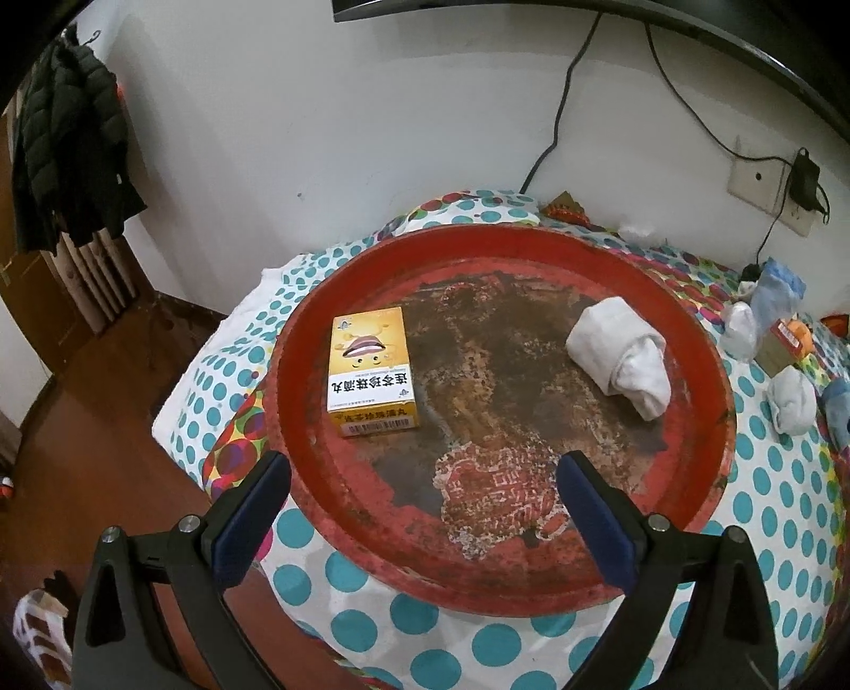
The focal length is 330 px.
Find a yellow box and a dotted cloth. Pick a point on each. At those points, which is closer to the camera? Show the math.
Yellow box: pixel (370, 377), depth ≈ 19.2 cm
Dotted cloth: pixel (334, 612), depth ≈ 12.7 cm
Compare the depths: 12.7 < 19.2
Closer to the camera: dotted cloth
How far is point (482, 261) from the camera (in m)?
0.325
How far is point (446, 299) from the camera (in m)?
0.288
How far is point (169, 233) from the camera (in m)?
0.954
